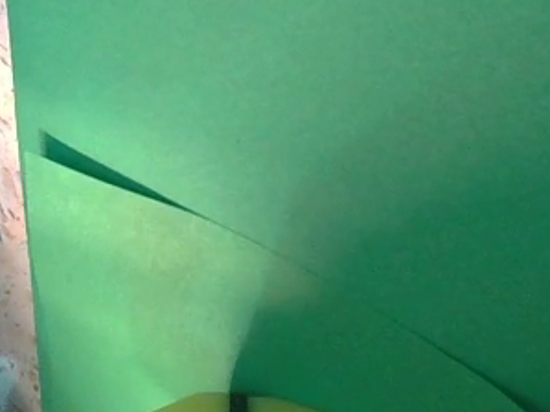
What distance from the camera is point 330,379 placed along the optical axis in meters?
0.084

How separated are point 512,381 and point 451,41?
0.033 metres

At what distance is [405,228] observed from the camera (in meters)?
0.072

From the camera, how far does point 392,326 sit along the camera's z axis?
0.250 ft

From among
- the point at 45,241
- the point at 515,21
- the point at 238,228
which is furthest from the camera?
the point at 45,241

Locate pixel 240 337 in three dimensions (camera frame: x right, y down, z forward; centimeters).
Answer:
(-0.4, 1.6, 9.1)

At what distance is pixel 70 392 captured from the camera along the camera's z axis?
120 mm

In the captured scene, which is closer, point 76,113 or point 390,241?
point 390,241

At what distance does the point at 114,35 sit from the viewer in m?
0.088

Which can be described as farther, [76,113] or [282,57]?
[76,113]

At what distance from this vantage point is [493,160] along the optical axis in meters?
0.064

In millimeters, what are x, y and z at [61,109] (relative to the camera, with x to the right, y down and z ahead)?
(-30, -14, 99)

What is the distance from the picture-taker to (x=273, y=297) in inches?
3.35

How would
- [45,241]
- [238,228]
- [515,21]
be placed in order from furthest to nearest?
1. [45,241]
2. [238,228]
3. [515,21]

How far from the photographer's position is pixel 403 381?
0.254 ft

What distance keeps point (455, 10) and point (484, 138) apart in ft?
0.038

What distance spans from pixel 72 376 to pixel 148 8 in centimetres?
6.5

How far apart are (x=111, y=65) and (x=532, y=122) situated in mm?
52

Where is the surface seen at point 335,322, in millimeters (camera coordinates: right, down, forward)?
(7, 13, 81)

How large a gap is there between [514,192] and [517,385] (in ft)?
0.063

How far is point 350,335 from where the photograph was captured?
0.080 metres

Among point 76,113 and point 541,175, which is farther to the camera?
point 76,113
